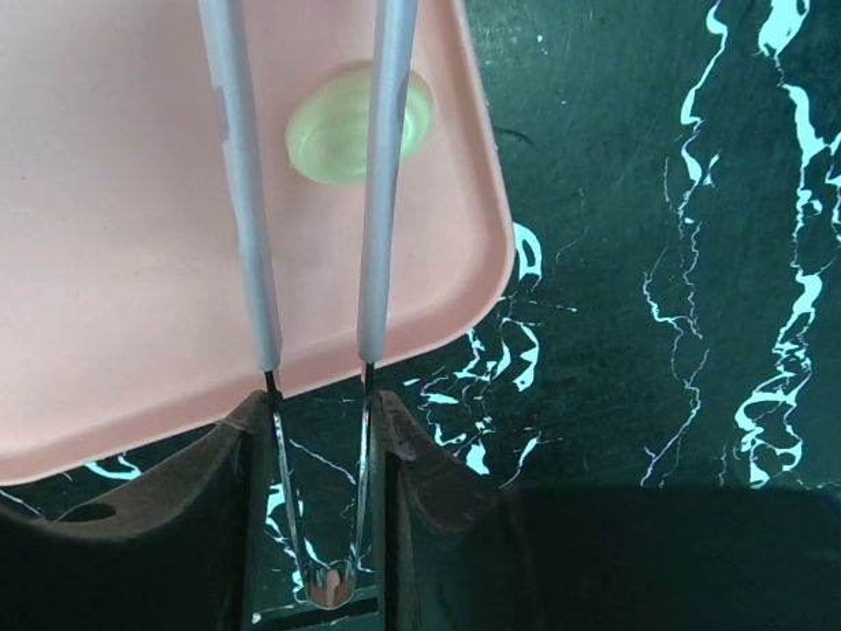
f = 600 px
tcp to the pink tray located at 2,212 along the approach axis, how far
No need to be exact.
5 cm.
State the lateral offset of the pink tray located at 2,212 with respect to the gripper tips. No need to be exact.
Left: 9 cm.
